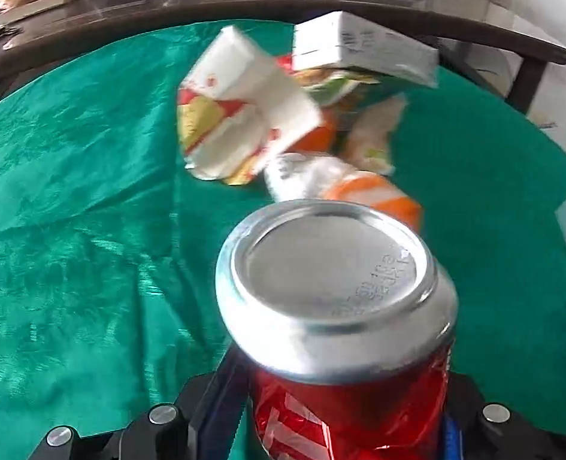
### What's the 3D distance the surface at (61, 315) to the surface at (503, 343)?
a: 21.3 cm
b: 60.4 cm
c: 101.6 cm
d: 35.9 cm
a

### Can you tell how far the surface at (503, 343) is from the camera?
a: 27.9 cm
b: 14.8 cm
b

### Along the viewing direction, how far away is the surface at (553, 227)?
a: 20.4 cm
b: 52.4 cm
c: 32.7 cm
a

### Which of the surface at (329, 211) and the surface at (160, 117) is at the front, depth-wise?
a: the surface at (160, 117)
b: the surface at (329, 211)
b

